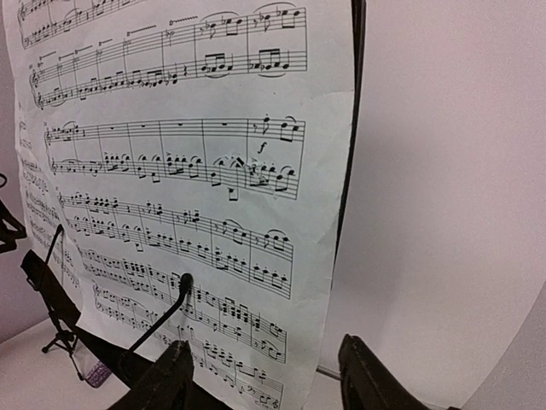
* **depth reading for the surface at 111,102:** 5.2 inches
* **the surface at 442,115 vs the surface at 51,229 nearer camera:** the surface at 51,229
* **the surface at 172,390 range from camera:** 2.8 inches
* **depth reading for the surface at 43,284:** 10.1 inches
